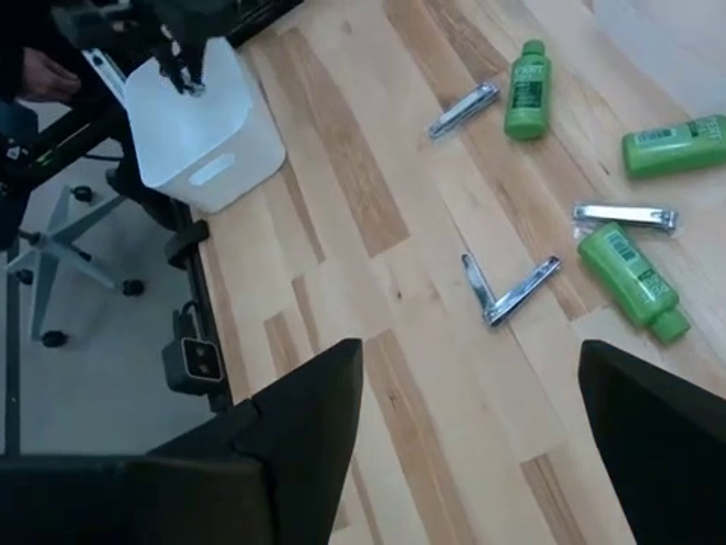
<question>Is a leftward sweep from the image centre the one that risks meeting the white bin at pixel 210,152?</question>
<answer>yes</answer>
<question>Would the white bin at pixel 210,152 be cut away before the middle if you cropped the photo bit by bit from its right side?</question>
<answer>no</answer>
